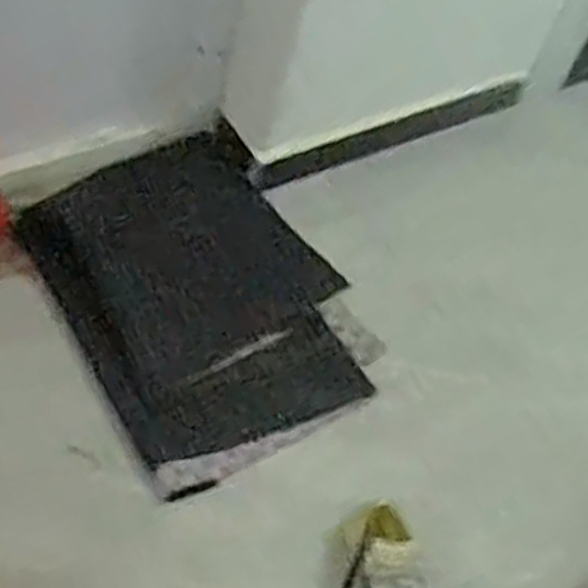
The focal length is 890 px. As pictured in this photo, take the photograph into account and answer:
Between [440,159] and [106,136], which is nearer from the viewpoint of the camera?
[106,136]

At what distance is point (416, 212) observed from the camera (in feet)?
6.705

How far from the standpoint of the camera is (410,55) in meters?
1.965

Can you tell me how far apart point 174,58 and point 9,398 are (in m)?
0.748

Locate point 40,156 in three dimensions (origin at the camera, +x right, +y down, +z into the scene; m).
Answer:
(-0.527, -0.288, 1.781)

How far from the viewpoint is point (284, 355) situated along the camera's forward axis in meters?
1.723

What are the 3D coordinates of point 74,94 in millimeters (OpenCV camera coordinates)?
(-434, -398, 1708)

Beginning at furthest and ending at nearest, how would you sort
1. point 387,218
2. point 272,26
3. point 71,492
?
point 387,218 > point 272,26 > point 71,492

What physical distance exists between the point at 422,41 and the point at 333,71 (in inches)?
8.05

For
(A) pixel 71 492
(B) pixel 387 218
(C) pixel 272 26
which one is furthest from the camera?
(B) pixel 387 218

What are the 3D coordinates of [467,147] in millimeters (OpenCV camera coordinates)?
(389, -342, 2149)

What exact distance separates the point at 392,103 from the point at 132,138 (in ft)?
1.945

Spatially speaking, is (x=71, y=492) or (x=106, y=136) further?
(x=106, y=136)

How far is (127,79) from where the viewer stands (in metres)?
1.757

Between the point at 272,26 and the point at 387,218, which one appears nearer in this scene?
the point at 272,26

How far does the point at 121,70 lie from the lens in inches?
68.34

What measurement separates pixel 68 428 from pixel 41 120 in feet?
2.054

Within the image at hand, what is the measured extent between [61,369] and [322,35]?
2.824ft

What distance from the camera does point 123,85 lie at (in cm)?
176.4

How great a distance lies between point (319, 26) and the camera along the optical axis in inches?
71.83

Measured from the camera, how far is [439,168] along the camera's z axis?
210.1cm

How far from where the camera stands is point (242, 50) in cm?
180.7

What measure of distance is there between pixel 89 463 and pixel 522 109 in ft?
4.550
